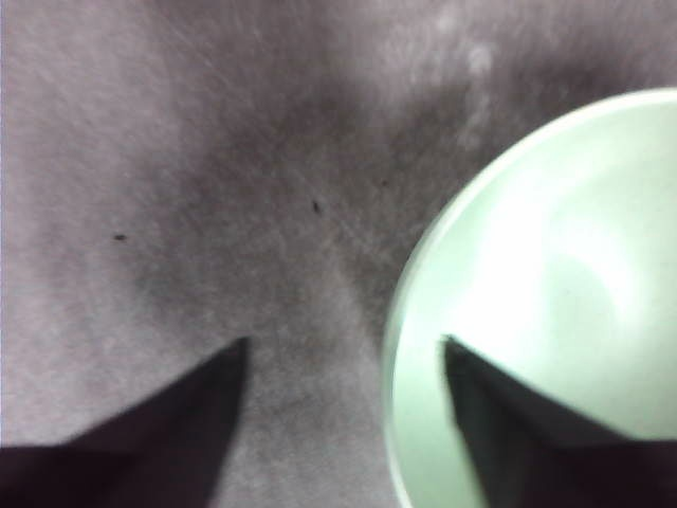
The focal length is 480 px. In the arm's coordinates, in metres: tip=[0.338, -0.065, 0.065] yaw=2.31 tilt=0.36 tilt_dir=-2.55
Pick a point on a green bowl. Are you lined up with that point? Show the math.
Green bowl: pixel (546, 267)
Where the gripper would land: (338, 322)
Error right in the image ≈ 0.080 m
Error up in the image ≈ 0.021 m
Image right, in the arm's axes = (cos(yaw), sin(yaw)) = (cos(2.31), sin(2.31)) = (-0.674, 0.739)
Image up, in the arm's axes = (-sin(yaw), cos(yaw)) = (-0.739, -0.674)
Move = error right × image right + error up × image up = 0.080 × (-0.674, 0.739) + 0.021 × (-0.739, -0.674) = (-0.069, 0.045) m
Goal = tip + move = (0.338, -0.065) + (-0.069, 0.045) = (0.269, -0.020) m
Distance to move = √((-0.069)² + 0.045²) = 0.082 m
Lined up (within 0.02 m)? 0.082 ≥ 0.02, so no
